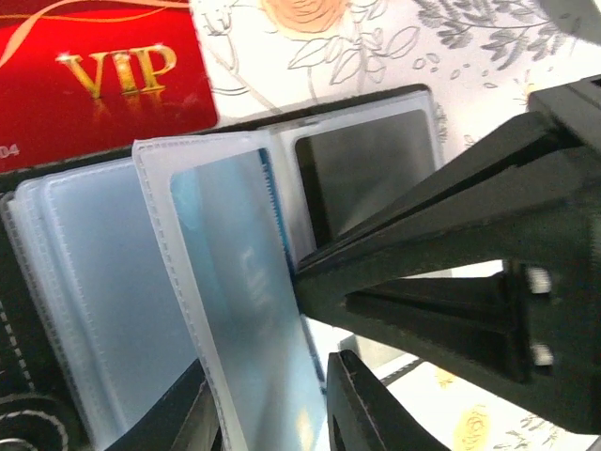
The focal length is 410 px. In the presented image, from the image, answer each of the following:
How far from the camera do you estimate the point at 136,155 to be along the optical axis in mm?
86

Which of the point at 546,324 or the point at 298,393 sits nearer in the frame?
the point at 546,324

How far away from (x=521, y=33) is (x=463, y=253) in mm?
160

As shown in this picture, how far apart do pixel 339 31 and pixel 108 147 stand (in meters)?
0.088

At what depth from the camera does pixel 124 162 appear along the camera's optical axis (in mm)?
103

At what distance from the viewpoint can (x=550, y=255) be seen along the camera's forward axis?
80mm

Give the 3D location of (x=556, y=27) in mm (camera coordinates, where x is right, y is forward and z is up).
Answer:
(129, 213, 100)

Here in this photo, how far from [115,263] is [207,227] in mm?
28

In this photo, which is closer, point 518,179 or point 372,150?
point 518,179

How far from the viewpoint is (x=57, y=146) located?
96 millimetres

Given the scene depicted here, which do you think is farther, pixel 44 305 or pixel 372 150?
pixel 372 150

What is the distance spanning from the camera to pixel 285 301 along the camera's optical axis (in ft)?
0.394

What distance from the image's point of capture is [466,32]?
0.177 metres

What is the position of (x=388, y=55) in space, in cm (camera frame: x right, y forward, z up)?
(3.2, 15.4, 6.3)

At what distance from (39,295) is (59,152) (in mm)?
36

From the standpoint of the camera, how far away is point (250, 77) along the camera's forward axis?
0.124m

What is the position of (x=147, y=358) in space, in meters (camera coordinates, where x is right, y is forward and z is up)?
(-0.042, 0.109, -0.037)

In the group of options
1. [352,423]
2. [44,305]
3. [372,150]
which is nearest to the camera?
[352,423]

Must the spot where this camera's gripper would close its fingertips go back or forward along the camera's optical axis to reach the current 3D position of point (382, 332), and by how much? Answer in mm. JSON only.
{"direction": "forward", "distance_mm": 24}

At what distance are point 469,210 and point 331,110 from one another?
0.216 ft

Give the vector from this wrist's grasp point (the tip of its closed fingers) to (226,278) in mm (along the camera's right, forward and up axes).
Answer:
(-14, 7, 21)

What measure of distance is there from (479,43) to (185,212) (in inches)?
6.16

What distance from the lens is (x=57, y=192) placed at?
0.096m

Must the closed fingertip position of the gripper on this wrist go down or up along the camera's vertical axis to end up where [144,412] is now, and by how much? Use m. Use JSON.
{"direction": "down", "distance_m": 0.018}

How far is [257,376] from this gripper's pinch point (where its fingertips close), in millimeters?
15

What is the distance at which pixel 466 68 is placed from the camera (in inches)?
6.99

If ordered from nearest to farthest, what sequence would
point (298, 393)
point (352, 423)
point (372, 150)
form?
point (352, 423) < point (298, 393) < point (372, 150)
